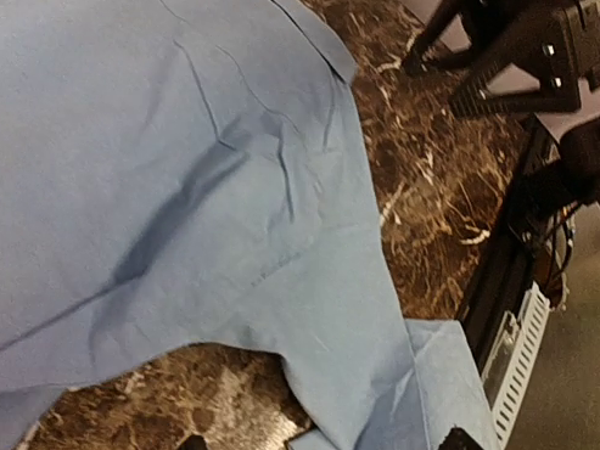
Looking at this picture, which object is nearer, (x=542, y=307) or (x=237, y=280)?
(x=237, y=280)

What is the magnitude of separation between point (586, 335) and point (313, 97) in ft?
1.542

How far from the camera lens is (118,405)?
0.740 feet

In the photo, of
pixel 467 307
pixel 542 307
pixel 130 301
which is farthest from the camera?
pixel 542 307

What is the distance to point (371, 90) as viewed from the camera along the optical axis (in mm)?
447

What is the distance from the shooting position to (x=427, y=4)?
0.588 m

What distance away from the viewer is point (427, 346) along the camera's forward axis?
31.2cm

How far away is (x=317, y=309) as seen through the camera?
0.913 ft

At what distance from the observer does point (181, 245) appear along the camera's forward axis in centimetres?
23.1

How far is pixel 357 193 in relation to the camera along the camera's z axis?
0.373 metres

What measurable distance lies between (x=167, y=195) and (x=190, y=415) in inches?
5.84

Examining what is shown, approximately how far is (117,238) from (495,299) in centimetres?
36.6

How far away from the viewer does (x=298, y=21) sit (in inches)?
15.47

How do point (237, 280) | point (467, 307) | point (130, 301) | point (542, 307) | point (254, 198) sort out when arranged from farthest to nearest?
point (542, 307), point (467, 307), point (254, 198), point (237, 280), point (130, 301)

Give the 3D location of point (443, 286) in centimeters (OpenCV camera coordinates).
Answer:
(13.6, 5.8, 37.8)

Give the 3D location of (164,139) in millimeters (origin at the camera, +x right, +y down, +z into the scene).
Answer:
(-104, -66, 305)

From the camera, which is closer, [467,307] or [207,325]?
[207,325]

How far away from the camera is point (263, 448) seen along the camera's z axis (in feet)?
0.829

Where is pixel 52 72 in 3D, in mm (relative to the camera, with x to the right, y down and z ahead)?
(-203, -125, 286)

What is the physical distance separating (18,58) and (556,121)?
0.773m

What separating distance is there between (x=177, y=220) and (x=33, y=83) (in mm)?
175

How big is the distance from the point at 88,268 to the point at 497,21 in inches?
12.39

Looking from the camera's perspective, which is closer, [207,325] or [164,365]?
[207,325]
